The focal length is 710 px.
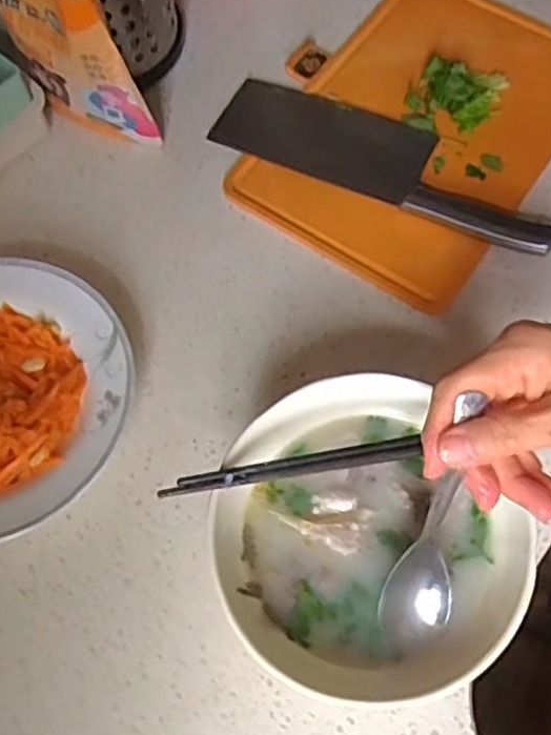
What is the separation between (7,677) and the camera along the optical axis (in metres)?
0.43

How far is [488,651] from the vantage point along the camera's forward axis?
1.173ft

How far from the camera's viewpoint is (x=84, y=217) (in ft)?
1.84

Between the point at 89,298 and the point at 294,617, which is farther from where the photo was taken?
the point at 89,298

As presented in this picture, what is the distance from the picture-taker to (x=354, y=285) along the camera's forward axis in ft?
1.71

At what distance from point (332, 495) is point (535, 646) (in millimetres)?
852

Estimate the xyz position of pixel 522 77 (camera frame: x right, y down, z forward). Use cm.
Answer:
(20.4, -24.0, 57.9)

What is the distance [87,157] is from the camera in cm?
58.1

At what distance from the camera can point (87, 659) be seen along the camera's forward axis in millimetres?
434

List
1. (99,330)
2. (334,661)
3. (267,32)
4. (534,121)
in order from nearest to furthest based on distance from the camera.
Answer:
(334,661), (99,330), (534,121), (267,32)

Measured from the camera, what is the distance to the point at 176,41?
23.78 inches

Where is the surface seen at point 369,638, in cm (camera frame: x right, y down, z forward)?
(5.2, 14.9, 38.6)

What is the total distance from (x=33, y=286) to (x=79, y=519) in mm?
167

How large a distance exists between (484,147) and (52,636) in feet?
1.54

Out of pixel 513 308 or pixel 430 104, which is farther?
pixel 430 104

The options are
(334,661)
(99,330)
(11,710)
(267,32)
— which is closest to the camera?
(334,661)

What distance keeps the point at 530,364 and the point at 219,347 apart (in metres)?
0.26

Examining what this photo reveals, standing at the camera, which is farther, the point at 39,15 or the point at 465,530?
the point at 39,15

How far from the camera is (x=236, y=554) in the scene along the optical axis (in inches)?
15.98

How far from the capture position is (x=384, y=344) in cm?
50.1

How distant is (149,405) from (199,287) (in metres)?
0.10

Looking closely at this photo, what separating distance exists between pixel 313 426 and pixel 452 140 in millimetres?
282

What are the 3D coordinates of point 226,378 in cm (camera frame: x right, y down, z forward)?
(-3.4, 0.8, 50.1)
